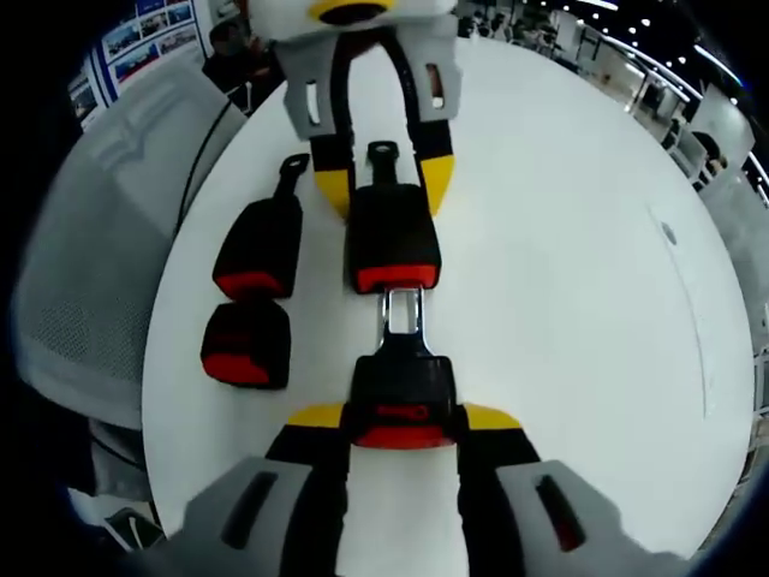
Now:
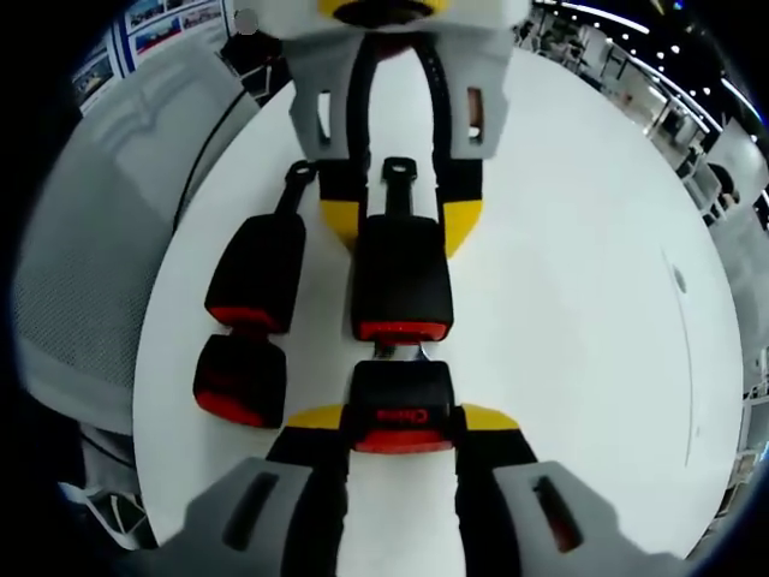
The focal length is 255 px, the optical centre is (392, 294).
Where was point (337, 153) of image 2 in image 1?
[325, 130]
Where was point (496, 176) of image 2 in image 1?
[473, 151]
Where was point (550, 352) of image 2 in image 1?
[543, 297]
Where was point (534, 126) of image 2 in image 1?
[507, 107]
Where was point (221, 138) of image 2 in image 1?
[215, 147]
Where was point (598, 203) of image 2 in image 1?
[576, 168]
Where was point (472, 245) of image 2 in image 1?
[454, 214]
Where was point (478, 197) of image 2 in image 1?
[450, 153]
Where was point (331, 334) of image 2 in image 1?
[331, 298]
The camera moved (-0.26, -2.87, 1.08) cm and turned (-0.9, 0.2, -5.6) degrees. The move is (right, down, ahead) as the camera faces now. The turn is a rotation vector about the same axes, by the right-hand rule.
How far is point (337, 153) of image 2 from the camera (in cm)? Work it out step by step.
In image 1: (325, 130)
Lens distortion: too large to triangulate
Depth by eye ~ 10.0 cm
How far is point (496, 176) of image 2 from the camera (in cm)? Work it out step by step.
In image 1: (473, 151)
Lens distortion: too large to triangulate
Depth by eye ~ 20.5 cm
